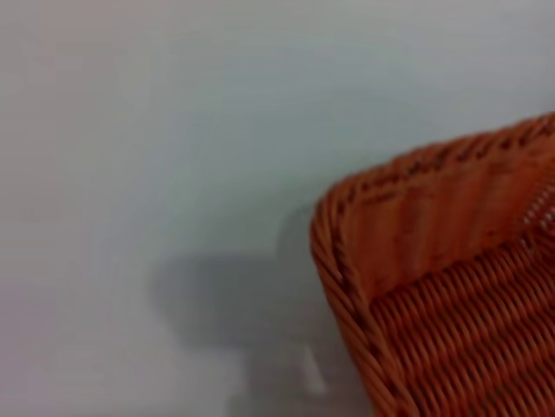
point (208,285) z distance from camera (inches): 11.9
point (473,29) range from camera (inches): 17.0
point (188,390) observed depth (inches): 10.9
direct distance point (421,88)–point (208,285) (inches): 8.6
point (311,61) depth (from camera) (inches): 15.6
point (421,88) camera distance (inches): 15.5
